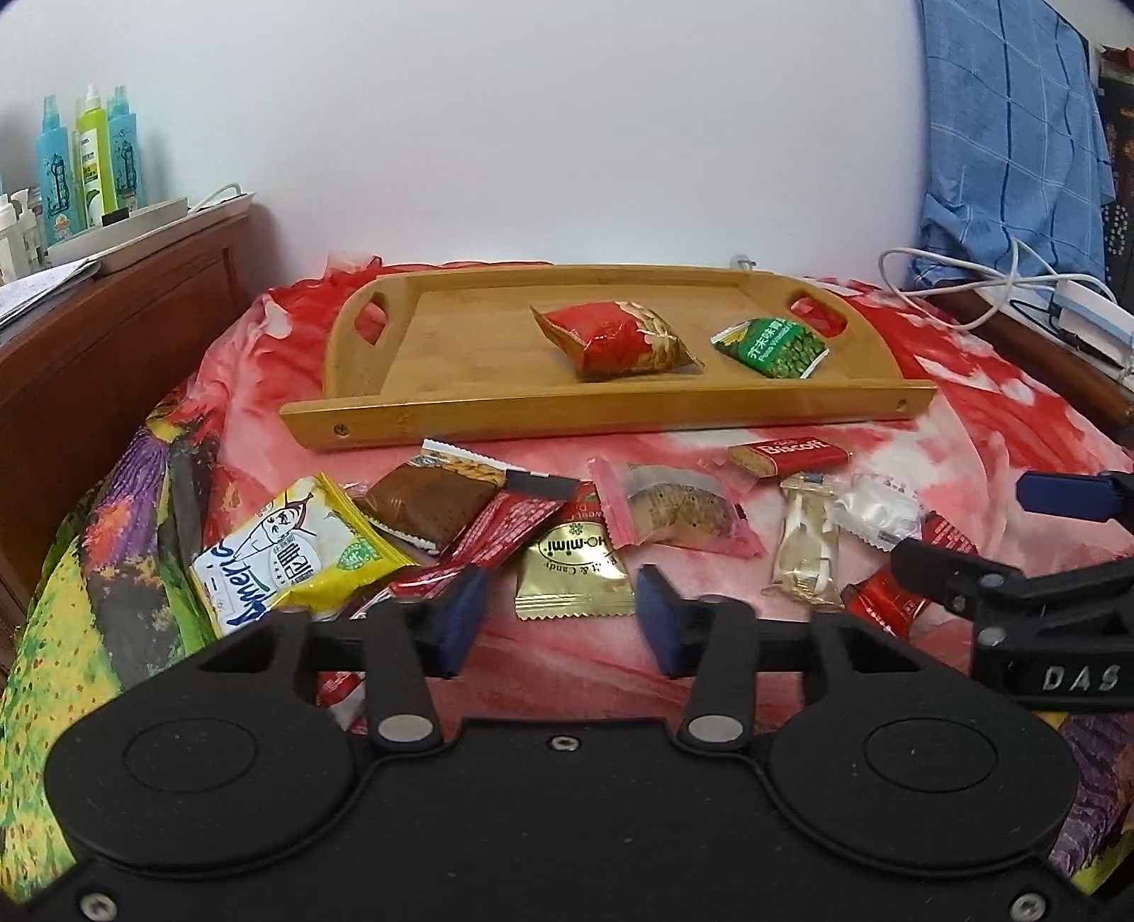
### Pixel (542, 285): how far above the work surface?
0.000m.

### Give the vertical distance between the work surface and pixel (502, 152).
0.112m.

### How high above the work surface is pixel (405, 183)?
0.085m.

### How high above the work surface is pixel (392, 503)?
0.018m.

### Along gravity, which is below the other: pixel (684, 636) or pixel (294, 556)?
Pixel (294, 556).

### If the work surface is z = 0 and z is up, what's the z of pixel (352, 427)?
0.018m.

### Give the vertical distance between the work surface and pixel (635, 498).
0.020m.

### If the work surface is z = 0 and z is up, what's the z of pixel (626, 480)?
0.021m.

